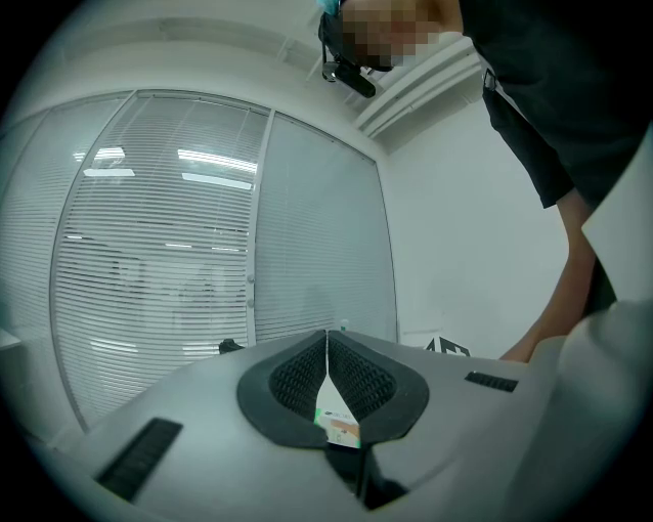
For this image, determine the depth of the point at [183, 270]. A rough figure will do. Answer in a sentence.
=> The camera's distance to the point at [183, 270] comes out to 501 millimetres.
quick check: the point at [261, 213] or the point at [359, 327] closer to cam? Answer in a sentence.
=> Of the point at [261, 213] and the point at [359, 327], the shallower in depth is the point at [261, 213].
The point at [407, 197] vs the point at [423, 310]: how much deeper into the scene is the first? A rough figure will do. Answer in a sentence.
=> Compared with the point at [423, 310], the point at [407, 197] is farther from the lens by 229 millimetres.
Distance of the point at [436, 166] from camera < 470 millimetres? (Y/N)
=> N
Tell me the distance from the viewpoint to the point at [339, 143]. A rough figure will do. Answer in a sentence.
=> In this image, the depth of the point at [339, 143] is roughly 1173 millimetres.
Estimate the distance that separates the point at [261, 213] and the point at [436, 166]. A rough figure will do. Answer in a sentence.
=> The distance from the point at [261, 213] to the point at [436, 166] is 1536 millimetres.
